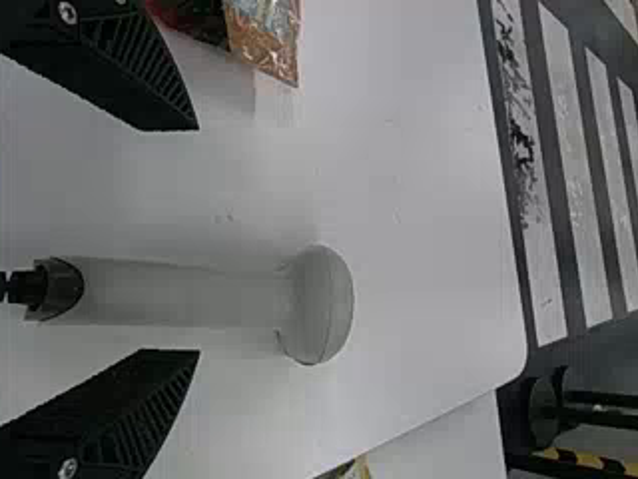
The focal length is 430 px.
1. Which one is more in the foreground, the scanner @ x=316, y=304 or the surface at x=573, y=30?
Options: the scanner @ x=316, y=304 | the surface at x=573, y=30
the scanner @ x=316, y=304
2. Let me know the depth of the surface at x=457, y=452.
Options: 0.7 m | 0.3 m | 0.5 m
0.5 m
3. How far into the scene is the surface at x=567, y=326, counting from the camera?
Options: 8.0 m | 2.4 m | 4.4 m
2.4 m
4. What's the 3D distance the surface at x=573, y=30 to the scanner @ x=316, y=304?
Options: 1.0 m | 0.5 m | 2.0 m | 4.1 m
4.1 m
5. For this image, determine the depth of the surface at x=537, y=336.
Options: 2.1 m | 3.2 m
2.1 m
